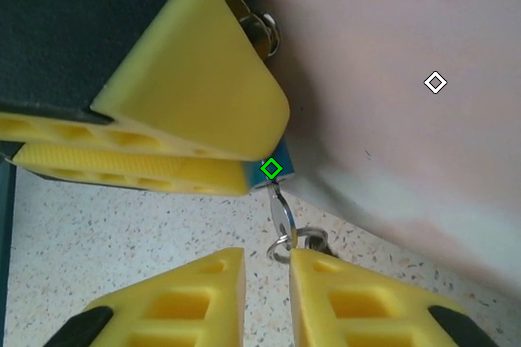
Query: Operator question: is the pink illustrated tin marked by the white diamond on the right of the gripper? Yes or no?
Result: yes
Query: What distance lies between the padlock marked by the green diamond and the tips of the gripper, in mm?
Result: 25
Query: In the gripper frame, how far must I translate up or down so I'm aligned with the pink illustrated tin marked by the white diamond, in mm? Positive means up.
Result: +48
